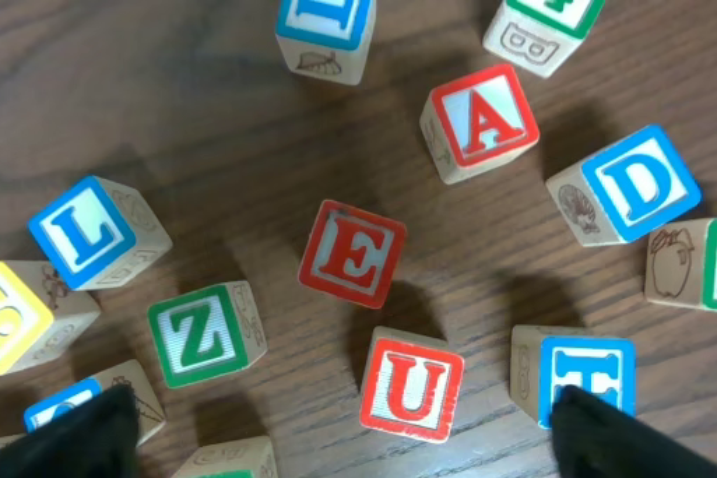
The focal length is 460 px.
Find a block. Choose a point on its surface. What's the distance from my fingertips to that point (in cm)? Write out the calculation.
Where the fingertips would meet: pixel (335, 412), depth ≈ 9.5 cm
Block: pixel (485, 125), depth ≈ 15.0 cm
Forward = object depth − fingertip depth = 15.0 − 9.5 = 5.5 cm
Right of the fingertips ≈ 4.9 cm
Down from the fingertips ≈ -7.6 cm
Distance = √(forward² + right² + down²) = √(5.5² + 4.9² + (-7.6)²) = 10.6 cm
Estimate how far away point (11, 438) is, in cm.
18.3
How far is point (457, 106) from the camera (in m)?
0.151
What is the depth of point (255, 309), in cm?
17.9
